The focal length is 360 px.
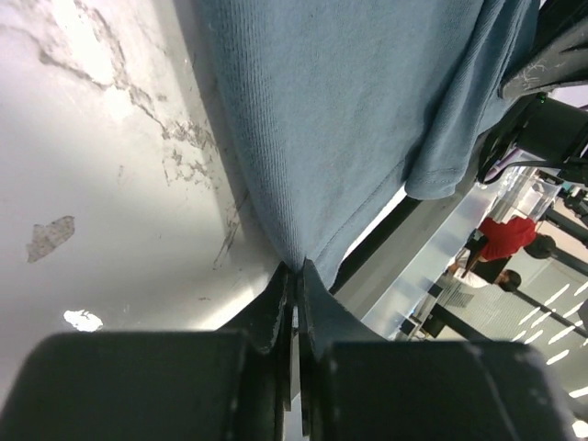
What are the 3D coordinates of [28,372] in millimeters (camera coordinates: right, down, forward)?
(-25, 14, 32)

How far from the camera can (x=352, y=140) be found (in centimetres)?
13.5

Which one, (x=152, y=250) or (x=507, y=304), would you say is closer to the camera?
(x=152, y=250)

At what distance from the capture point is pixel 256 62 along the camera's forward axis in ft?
0.256

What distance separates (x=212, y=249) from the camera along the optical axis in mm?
113

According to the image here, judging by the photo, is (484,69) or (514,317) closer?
(484,69)

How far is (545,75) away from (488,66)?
0.082 metres

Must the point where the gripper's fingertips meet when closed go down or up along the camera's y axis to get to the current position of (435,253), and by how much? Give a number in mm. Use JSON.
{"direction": "down", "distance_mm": 26}

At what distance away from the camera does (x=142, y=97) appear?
0.226 feet

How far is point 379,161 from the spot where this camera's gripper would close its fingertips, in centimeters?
6.1

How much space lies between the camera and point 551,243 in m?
2.825

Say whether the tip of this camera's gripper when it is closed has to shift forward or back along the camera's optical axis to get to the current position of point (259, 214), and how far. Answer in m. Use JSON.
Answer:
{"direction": "back", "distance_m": 0.034}

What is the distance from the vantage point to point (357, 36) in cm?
10.4

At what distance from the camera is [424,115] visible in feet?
0.549

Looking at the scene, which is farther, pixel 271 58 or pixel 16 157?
pixel 271 58

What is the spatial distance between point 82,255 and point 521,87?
0.846ft

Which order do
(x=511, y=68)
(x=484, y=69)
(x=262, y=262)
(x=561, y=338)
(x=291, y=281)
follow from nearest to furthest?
(x=291, y=281) < (x=262, y=262) < (x=484, y=69) < (x=511, y=68) < (x=561, y=338)

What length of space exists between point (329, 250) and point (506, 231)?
3157 millimetres

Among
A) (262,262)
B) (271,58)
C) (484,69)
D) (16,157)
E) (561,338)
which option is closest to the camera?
(16,157)

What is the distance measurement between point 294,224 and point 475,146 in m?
0.295

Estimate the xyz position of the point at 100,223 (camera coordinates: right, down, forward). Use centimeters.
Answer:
(-4.3, 0.0, 7.7)

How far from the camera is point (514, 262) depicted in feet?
12.125

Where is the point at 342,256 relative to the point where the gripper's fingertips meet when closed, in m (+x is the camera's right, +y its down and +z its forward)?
(0.024, -0.001, 0.036)

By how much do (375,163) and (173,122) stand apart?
0.103m

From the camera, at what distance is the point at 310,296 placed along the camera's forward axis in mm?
101

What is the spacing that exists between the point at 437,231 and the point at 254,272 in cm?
33.3

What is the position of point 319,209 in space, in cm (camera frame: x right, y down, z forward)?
(0.8, -0.5, 14.1)
